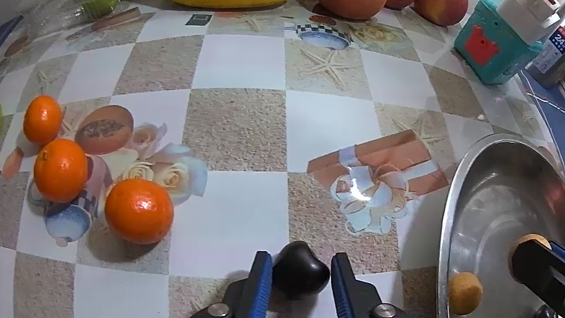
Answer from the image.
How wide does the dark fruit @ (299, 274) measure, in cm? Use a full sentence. The width across the dark fruit @ (299, 274) works out to 2.4 cm.
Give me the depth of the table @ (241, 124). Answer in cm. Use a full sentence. The table @ (241, 124) is at a depth of 16.5 cm.
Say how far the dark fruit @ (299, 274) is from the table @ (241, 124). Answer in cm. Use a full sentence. distance from the dark fruit @ (299, 274) to the table @ (241, 124) is roughly 9.8 cm
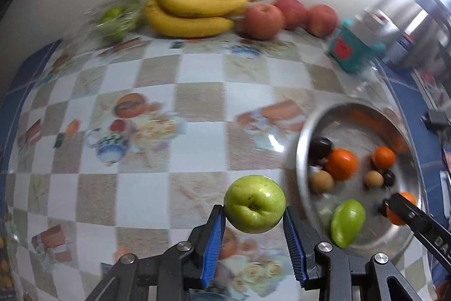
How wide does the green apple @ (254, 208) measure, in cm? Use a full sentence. The width across the green apple @ (254, 208) works out to 3.4 cm.
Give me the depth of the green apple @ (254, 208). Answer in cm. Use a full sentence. The green apple @ (254, 208) is at a depth of 9.7 cm.
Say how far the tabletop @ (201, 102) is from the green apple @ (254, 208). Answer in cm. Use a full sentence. distance from the tabletop @ (201, 102) to the green apple @ (254, 208) is roughly 17.7 cm
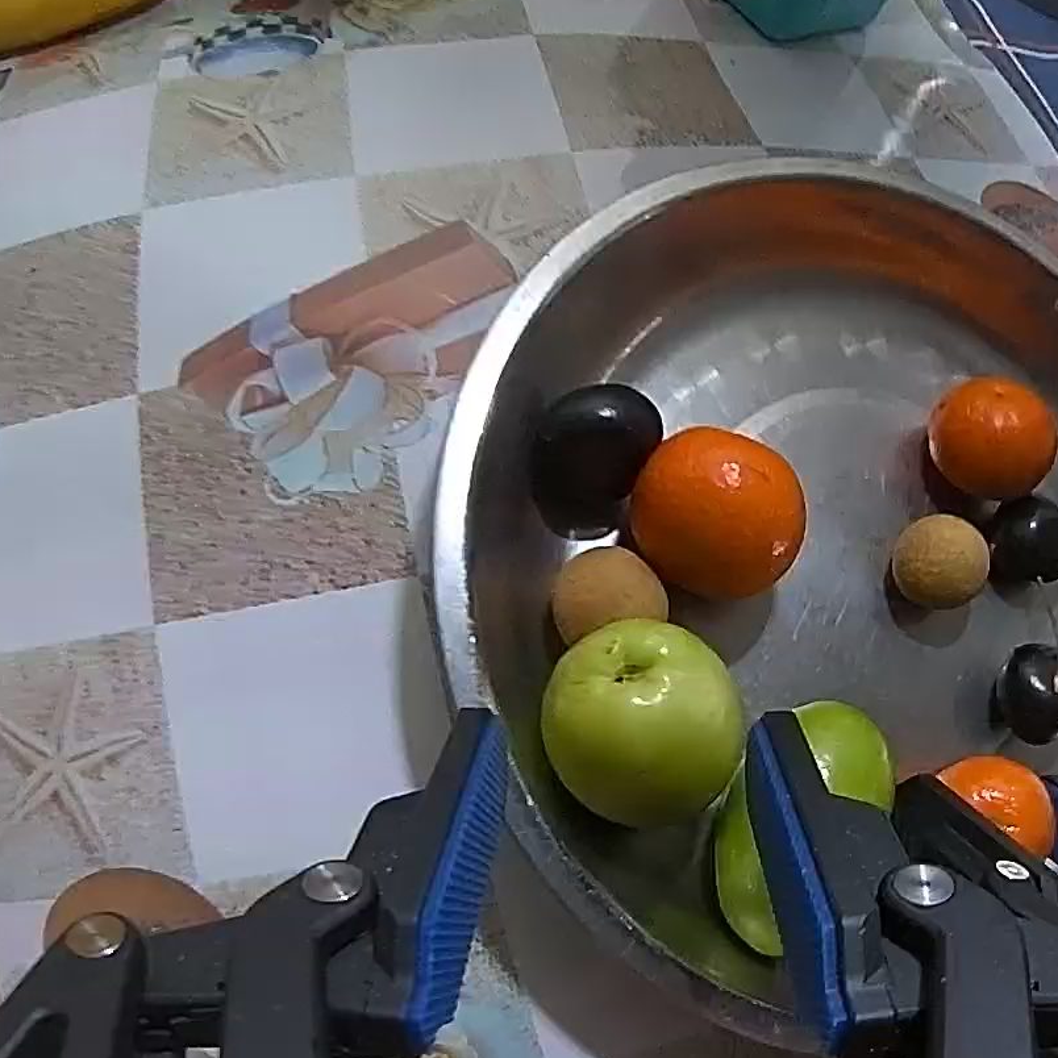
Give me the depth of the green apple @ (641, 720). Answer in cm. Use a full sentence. The green apple @ (641, 720) is at a depth of 13.8 cm.
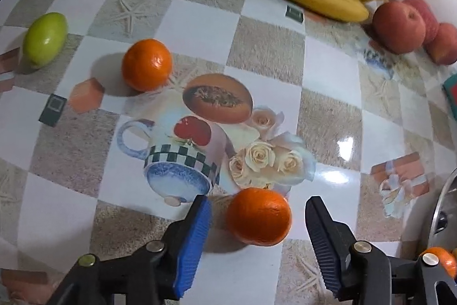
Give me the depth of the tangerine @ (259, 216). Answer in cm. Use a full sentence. The tangerine @ (259, 216) is at a depth of 12.5 cm.
